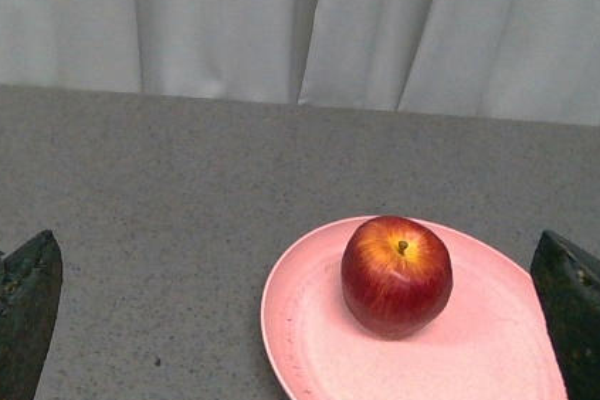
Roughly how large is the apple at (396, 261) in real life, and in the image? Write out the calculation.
Actual size ≈ 8.6 cm
Edges: (396, 216), (396, 338)
Apparent size = 338 - 216 = 122 px
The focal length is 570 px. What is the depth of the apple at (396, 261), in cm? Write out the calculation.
Depth = focal length · actual size / apparent size = 570 · 8.6 / 122 = 40.2 cm
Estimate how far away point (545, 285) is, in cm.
9.4
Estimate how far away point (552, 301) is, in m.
0.092
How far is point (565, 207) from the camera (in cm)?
57.5
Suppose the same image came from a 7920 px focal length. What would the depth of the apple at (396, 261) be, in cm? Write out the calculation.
Depth = focal length · actual size / apparent size = 7920 · 8.6 / 122 = 558.3 cm
